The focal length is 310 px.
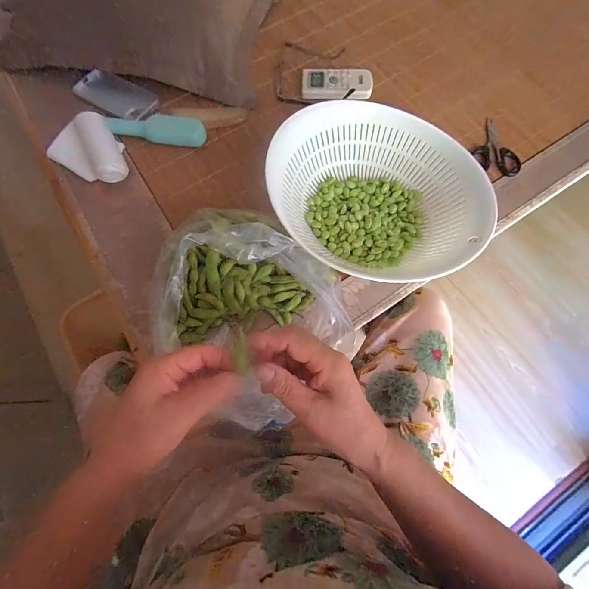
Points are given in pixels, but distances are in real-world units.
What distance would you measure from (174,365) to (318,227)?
0.28 m

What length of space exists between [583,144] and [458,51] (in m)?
0.29

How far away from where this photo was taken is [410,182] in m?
0.46

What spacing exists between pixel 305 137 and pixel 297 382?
13.50 inches

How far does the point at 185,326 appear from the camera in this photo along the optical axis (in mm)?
411

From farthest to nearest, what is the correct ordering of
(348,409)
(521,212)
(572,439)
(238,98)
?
1. (572,439)
2. (238,98)
3. (521,212)
4. (348,409)

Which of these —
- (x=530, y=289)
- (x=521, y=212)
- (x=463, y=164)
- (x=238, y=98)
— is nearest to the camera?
(x=463, y=164)

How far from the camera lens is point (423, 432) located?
40.7 cm

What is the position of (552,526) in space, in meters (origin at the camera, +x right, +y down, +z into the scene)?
(0.637, 0.574, 0.757)

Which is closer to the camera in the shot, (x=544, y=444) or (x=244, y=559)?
(x=244, y=559)

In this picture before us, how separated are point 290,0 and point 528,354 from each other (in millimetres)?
1091

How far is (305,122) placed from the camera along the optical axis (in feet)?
1.38

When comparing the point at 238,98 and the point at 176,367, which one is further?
the point at 238,98

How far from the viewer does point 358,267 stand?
391mm

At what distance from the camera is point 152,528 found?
373 mm

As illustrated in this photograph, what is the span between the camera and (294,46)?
60.5cm

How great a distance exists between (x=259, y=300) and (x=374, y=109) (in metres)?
0.31

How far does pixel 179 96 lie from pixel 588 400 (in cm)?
123.8

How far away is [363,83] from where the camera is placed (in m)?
0.54

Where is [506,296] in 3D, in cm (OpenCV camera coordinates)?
(67.0, 0.5, 96.6)

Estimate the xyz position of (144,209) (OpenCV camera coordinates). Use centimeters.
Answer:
(-23.6, -13.5, 48.3)

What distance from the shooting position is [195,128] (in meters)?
0.51

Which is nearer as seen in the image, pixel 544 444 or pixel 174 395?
pixel 174 395
